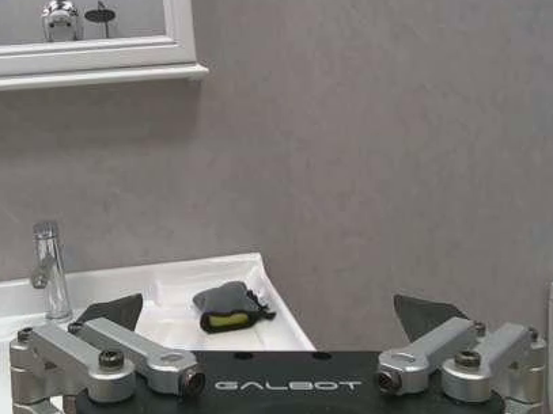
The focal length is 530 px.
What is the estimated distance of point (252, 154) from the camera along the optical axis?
1070 mm

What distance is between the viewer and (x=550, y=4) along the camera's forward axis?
1.155m

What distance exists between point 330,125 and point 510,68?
0.420 meters

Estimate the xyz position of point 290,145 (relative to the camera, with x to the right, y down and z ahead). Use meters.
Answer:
(0.027, -0.126, 1.084)

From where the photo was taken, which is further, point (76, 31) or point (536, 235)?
point (536, 235)

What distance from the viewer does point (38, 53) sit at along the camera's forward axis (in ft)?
2.785

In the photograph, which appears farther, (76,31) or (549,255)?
(549,255)

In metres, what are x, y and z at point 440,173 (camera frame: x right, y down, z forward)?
(0.354, -0.075, 1.165)

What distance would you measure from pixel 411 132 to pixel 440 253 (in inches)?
10.96

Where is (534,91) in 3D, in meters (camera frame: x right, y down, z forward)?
(0.565, -0.255, 1.179)

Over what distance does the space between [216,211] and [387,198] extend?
1.207 feet

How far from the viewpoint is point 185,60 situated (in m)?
0.908

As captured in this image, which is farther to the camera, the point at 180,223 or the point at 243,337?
the point at 180,223

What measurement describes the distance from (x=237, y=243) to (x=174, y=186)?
17.5 cm

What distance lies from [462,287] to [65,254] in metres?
0.859

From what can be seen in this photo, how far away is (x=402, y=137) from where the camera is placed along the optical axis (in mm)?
1133

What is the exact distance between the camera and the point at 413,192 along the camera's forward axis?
1159 millimetres

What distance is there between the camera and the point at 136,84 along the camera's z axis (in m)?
0.998

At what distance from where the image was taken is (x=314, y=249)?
1.132m

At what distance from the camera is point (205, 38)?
3.321 feet

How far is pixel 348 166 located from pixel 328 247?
0.178 m
